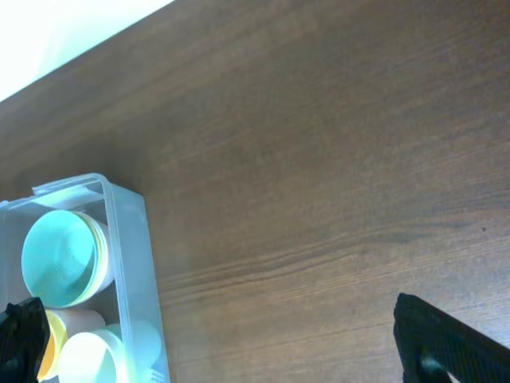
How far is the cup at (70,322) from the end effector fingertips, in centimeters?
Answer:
35.9 cm
